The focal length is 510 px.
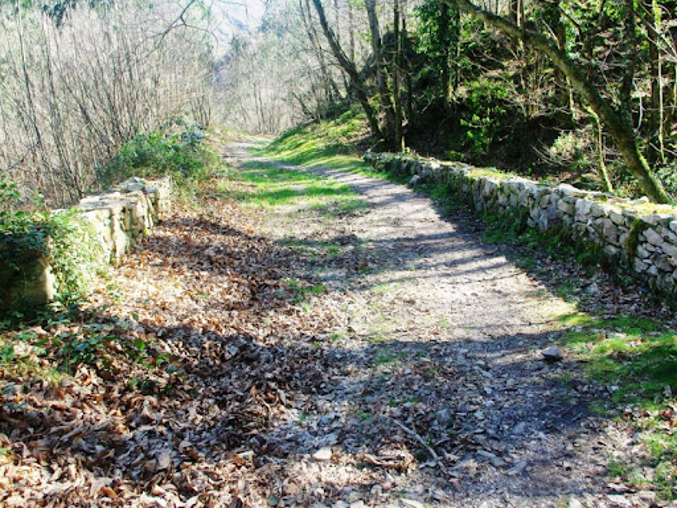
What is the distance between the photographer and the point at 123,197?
26.6 ft

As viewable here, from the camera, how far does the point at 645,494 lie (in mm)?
2927

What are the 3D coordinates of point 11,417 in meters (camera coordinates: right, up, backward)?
(-2.22, -1.11, -3.56)

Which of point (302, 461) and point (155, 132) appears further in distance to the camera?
point (155, 132)

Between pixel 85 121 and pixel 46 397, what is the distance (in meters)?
10.1

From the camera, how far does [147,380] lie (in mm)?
4354

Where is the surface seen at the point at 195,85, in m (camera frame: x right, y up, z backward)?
(-7.23, 8.52, -26.11)

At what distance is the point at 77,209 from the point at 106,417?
3.64 m

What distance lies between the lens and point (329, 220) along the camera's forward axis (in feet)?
33.9

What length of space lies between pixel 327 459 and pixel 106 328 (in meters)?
2.40

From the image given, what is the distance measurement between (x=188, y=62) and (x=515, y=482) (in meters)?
22.2

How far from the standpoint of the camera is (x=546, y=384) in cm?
419

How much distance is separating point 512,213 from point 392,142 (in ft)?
35.2

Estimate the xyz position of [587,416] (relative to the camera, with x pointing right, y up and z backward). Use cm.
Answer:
(182, -118, -370)

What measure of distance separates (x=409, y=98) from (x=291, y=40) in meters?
19.4

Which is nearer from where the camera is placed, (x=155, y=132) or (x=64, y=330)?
(x=64, y=330)

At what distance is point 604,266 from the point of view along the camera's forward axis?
6.16m

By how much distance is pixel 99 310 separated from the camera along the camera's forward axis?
16.5 ft

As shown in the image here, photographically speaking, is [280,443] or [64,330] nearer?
[280,443]

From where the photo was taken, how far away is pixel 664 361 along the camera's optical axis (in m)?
4.05

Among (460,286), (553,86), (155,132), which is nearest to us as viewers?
(460,286)

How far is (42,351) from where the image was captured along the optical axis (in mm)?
4240

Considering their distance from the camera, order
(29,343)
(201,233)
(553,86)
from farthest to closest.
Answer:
(553,86) > (201,233) > (29,343)
